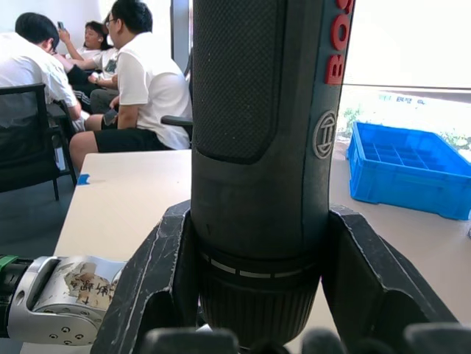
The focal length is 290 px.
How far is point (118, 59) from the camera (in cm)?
128.6
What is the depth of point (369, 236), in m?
0.067
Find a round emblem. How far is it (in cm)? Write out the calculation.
Location: (324, 132)
Edges: (320, 159), (327, 111)
Apparent size = √((327 − 320)² + (159 − 111)²) = 49 px
Real size ≈ 1.0 cm
Depth = focal length × real size ÷ apparent size = 290 × 1.0 ÷ 49 = 5.9 cm
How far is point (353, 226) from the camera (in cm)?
7.1
